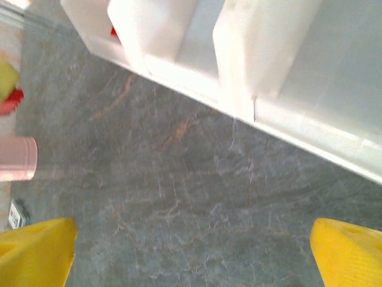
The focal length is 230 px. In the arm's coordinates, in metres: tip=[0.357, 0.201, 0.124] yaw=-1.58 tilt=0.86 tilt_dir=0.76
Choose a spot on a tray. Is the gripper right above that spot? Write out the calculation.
Tray: pixel (197, 71)
Going straight down, the gripper lands at: (283, 202)
Gap right in the image ≈ -0.044 m
Gap up in the image ≈ 0.098 m
Image right, in the arm's axes = (cos(yaw), sin(yaw)) = (cos(-1.58), sin(-1.58)) = (-0.009, -1.000)
Image up, in the arm's axes = (-sin(yaw), cos(yaw)) = (1.000, -0.009)
Move = gap right * image right + gap up * image up = -0.044 * (-0.009, -1.000) + 0.098 * (1.000, -0.009) = (0.098, 0.043) m
Target = tip + move = (0.357, 0.201) + (0.098, 0.043) = (0.455, 0.244) m
Length of the move = sqrt(0.098^2 + 0.043^2) = 0.107 m
Lined up (within 0.02 m)? 0.107 >= 0.02, so no
